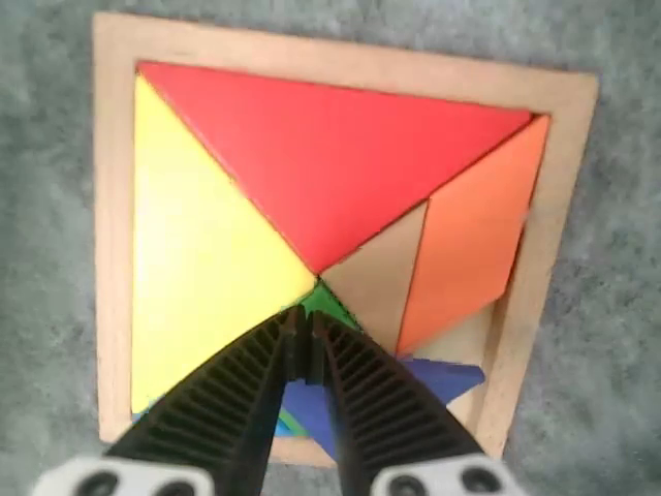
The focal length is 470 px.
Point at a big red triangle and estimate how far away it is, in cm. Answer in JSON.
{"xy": [331, 155], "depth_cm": 11.9}
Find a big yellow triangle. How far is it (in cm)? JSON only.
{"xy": [208, 259], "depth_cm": 12.8}
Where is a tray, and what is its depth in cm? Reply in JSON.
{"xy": [341, 57], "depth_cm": 11.3}
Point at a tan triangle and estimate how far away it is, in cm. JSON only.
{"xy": [377, 280], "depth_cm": 12.8}
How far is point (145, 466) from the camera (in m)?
0.07
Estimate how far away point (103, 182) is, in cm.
12.4
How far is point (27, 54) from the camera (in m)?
0.12
